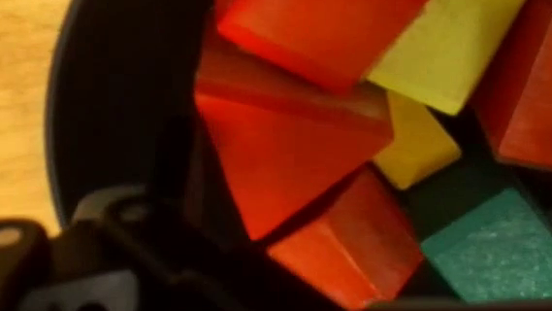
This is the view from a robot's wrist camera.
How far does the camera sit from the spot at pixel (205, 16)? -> Roughly 178 mm.
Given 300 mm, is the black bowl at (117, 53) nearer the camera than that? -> Yes.
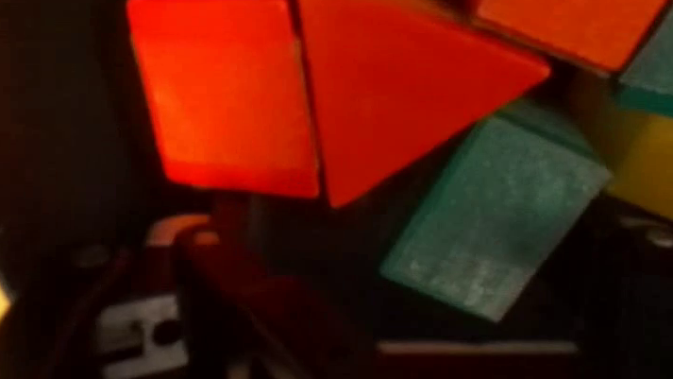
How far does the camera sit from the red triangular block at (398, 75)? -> Roughly 111 mm.
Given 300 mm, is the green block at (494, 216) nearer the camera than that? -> Yes.
